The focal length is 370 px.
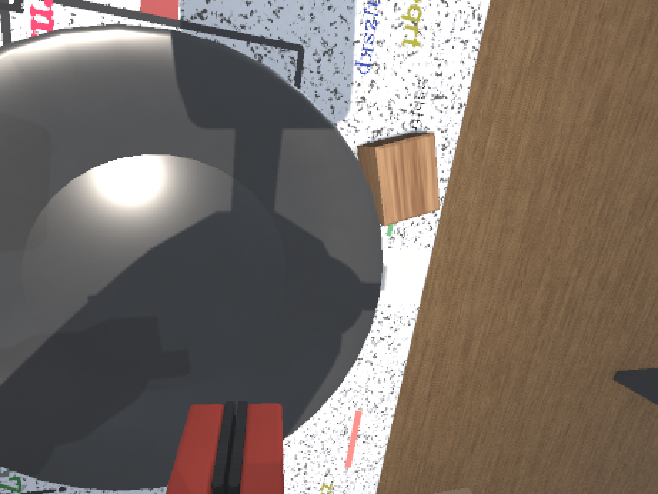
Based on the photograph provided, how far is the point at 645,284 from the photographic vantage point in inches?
64.29

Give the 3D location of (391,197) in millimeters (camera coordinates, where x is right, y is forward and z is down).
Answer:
(29, 181, -23)

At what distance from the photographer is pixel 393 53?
0.604 feet

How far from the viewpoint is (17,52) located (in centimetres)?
11.2

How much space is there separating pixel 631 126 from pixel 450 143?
150.5 centimetres

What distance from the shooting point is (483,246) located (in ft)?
4.170

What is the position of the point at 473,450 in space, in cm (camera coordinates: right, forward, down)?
(57.3, 156.7, 82.6)

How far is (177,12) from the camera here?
0.145 m

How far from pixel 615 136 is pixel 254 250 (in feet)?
5.092

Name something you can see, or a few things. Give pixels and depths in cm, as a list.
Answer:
- plate (113, 250): 15.7 cm
- block (401, 176): 18.0 cm

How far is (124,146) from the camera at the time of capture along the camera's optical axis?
0.478 feet

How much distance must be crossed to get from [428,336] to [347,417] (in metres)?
1.125

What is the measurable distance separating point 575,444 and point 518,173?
4.486 feet

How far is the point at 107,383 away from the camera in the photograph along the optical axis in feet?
0.565

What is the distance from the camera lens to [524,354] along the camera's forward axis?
4.929ft
